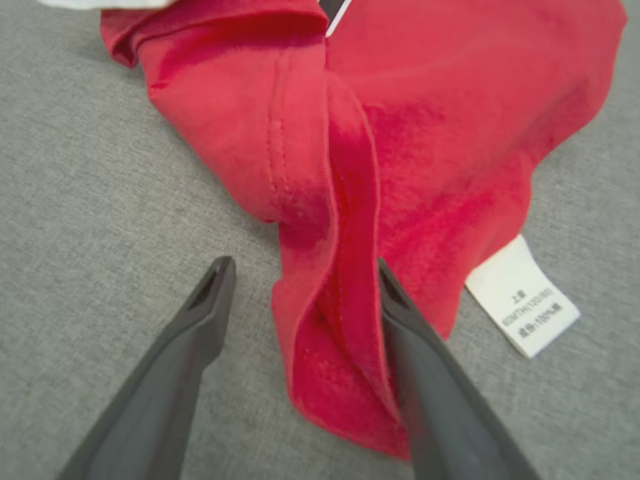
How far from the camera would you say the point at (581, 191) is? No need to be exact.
0.14 meters, roughly.
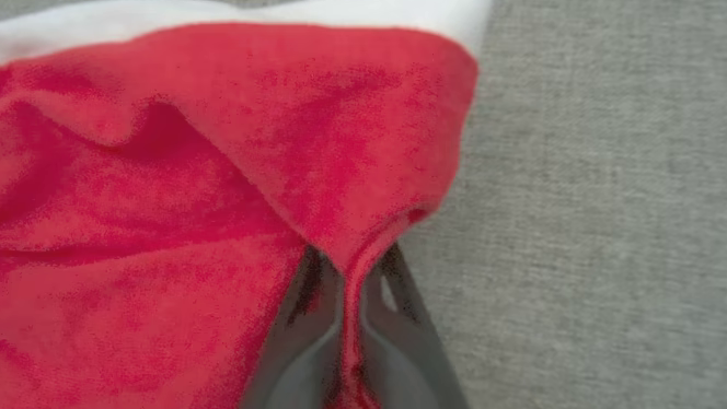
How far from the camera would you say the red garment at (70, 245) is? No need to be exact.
0.12 meters, roughly.
